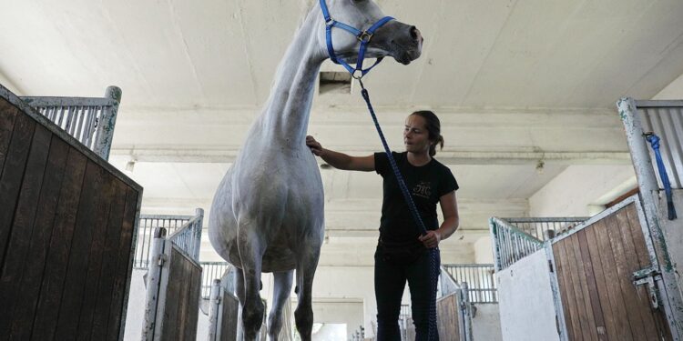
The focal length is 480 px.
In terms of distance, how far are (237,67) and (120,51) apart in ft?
4.19

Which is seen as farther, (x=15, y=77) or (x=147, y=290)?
(x=15, y=77)

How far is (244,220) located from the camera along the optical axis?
1757 millimetres

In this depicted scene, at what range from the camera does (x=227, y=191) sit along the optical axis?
2225mm

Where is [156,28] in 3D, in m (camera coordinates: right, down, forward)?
(-1.94, -1.49, 4.98)

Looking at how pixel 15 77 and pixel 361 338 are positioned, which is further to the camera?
pixel 361 338

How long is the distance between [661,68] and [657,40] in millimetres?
602

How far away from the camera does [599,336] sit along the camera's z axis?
301cm

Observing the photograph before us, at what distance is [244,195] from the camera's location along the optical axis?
5.85ft

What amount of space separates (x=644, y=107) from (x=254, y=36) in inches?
150

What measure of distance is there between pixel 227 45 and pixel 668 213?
441cm

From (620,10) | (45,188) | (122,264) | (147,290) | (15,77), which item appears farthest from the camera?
(15,77)

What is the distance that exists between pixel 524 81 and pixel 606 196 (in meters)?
2.75

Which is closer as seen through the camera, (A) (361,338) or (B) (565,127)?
(B) (565,127)

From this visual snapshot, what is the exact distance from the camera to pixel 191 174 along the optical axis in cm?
900

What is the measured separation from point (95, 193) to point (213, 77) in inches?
162

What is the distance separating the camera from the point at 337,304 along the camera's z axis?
57.6 ft

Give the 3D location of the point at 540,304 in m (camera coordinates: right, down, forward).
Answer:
(1.65, 1.11, 3.95)

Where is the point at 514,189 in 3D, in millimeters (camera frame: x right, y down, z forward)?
(3498, 388, 9648)

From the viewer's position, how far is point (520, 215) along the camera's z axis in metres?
10.1

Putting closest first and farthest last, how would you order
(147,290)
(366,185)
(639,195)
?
(639,195), (147,290), (366,185)

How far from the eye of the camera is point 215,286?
523cm

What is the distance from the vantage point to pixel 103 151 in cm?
219
